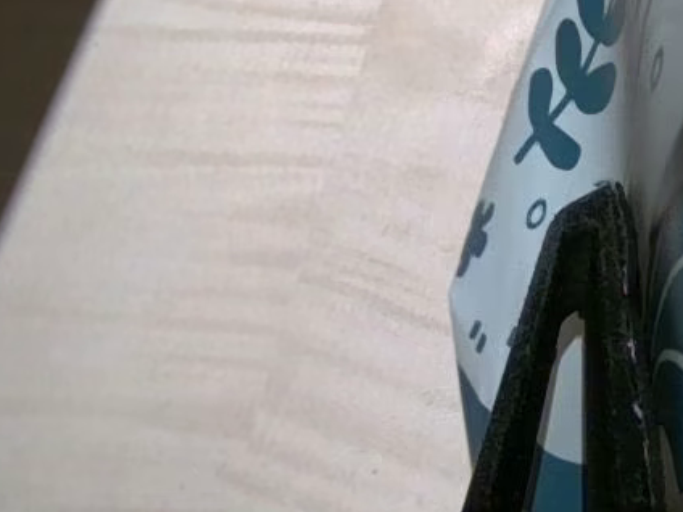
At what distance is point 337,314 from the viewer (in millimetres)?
260

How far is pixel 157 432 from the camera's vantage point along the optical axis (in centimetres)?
25.5

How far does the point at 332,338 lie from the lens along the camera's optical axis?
25.8cm

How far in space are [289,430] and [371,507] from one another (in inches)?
1.04

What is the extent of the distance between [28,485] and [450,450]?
9.5 cm

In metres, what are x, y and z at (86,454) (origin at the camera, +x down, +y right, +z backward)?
(0.045, -0.056, -0.255)

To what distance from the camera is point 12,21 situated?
309 mm

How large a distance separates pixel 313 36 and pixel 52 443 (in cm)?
12.3

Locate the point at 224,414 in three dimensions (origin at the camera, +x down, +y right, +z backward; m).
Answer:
(0.037, -0.026, -0.254)

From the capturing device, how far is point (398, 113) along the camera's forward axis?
0.282 meters

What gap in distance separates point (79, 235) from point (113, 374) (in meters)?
0.038

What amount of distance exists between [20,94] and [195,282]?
75 mm

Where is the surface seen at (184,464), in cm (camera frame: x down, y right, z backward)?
(4.7, -3.4, -25.0)

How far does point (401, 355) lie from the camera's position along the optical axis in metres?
0.254

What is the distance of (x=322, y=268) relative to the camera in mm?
266

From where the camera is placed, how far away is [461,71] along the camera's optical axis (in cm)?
28.4

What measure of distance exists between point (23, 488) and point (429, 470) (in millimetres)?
91

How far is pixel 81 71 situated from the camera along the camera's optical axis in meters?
0.299
